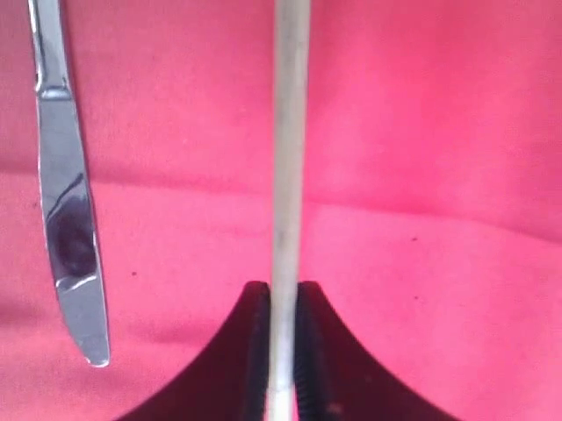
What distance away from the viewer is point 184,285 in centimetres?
15.7

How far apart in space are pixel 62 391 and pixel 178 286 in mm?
59

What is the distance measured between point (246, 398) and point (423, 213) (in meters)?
0.115

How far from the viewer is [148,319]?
159 mm

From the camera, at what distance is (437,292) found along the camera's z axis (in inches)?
6.72

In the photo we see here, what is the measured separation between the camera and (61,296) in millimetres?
153

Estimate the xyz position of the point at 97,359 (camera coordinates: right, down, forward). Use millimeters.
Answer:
(-67, 61, 160)

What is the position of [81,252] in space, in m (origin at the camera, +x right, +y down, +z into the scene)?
(-0.068, 0.020, 0.150)

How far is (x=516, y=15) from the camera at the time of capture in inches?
5.81

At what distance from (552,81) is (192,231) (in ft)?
0.452

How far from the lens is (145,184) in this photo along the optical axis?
147 mm

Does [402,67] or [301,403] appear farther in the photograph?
[402,67]

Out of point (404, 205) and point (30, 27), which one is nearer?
point (30, 27)

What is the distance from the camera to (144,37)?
135 mm

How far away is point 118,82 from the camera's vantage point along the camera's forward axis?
13.7 centimetres

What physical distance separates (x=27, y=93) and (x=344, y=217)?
0.366 feet

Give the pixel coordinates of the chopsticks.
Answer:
(289, 158)
